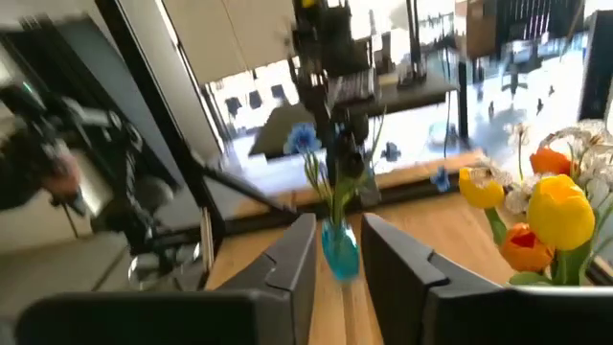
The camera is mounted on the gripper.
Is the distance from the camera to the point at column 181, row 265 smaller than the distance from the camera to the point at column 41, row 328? no
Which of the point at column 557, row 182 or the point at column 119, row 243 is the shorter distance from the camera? the point at column 557, row 182
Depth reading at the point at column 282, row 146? 1.186 metres
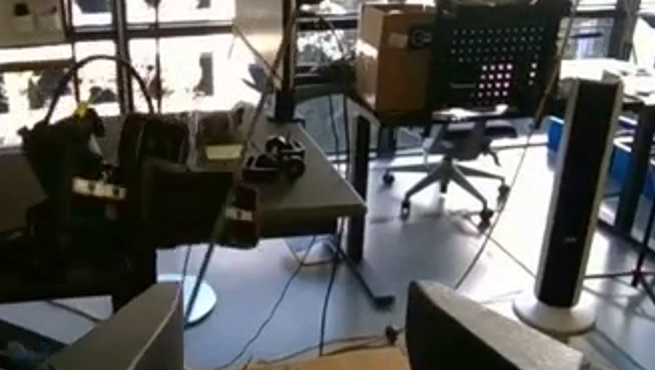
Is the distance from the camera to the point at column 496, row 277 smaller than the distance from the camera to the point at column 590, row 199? no
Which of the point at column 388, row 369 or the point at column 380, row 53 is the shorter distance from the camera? the point at column 388, row 369
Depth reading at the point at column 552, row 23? 2.413 metres
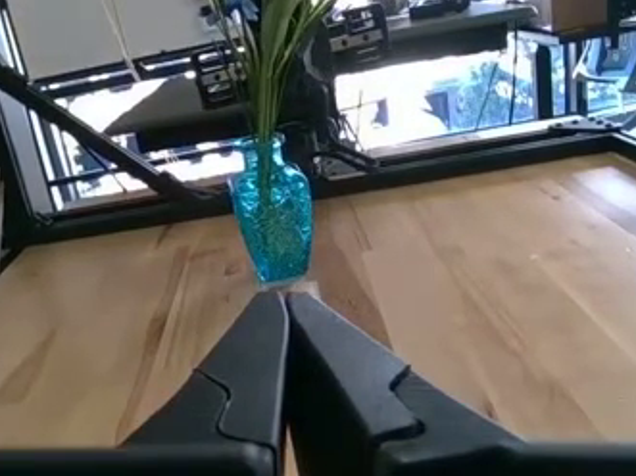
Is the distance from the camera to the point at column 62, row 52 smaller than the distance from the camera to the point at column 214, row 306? no
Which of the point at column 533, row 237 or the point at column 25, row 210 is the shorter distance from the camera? the point at column 533, row 237
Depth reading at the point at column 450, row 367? 0.422 metres
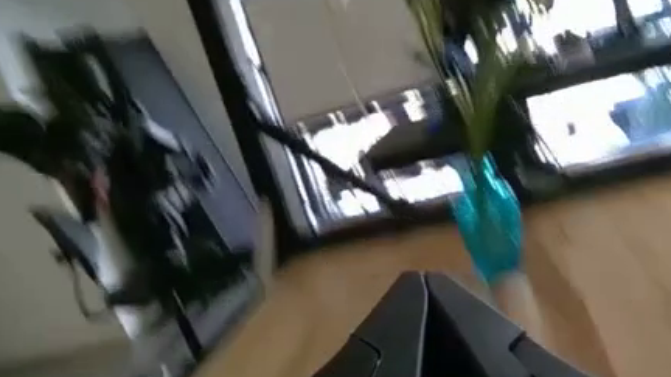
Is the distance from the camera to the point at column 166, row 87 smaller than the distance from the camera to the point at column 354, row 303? no
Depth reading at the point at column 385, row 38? 3.269 metres
